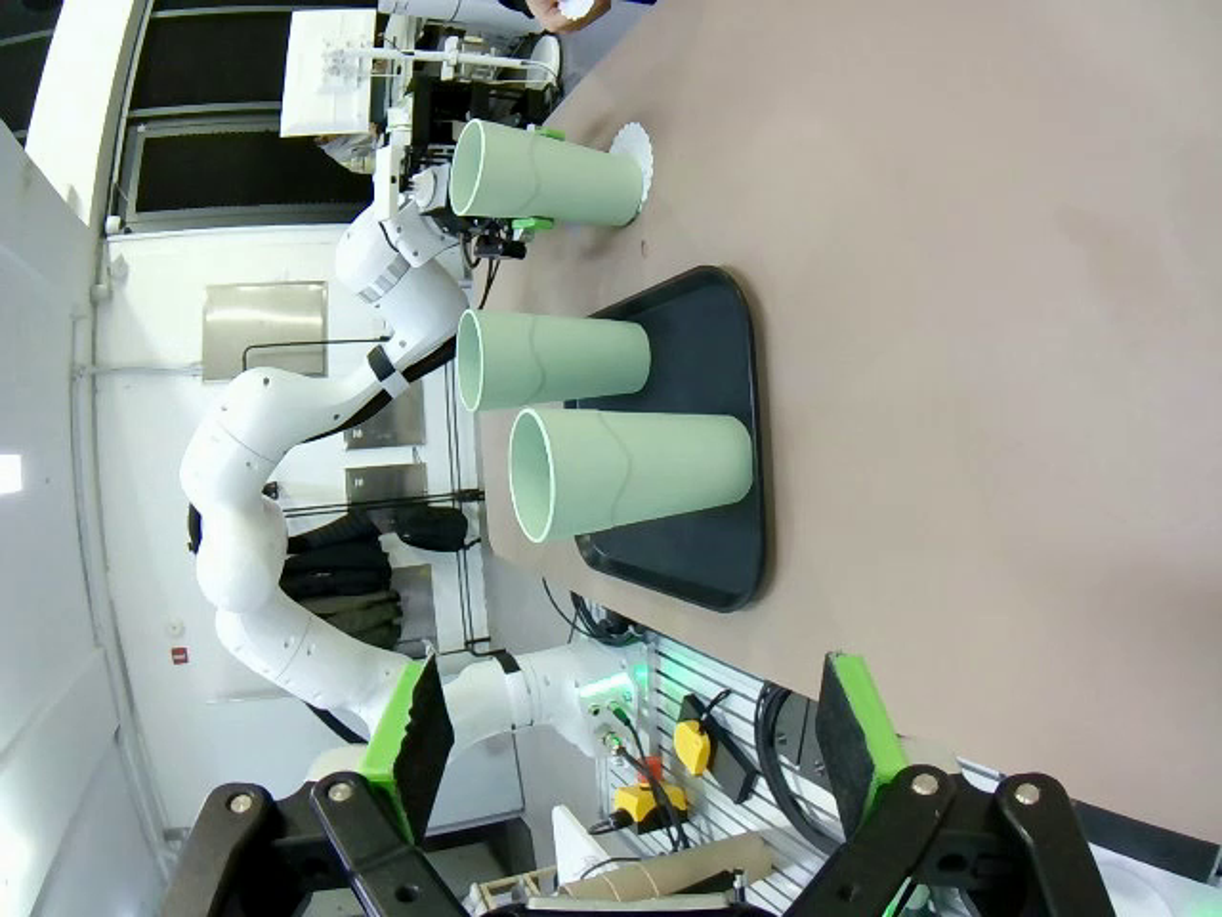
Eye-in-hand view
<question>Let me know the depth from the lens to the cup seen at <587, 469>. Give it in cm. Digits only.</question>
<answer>41.6</answer>
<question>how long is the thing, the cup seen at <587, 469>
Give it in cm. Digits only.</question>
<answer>17.1</answer>
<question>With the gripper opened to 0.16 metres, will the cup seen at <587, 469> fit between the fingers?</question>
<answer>Yes</answer>
